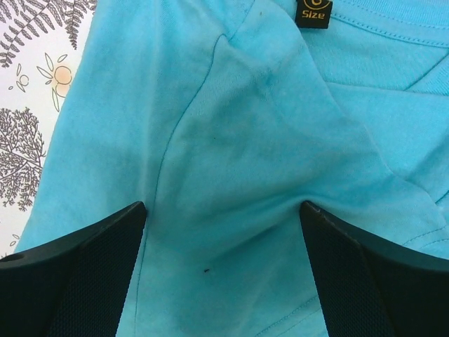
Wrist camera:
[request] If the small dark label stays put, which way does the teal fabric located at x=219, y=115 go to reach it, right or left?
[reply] right
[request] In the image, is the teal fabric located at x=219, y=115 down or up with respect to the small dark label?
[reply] down
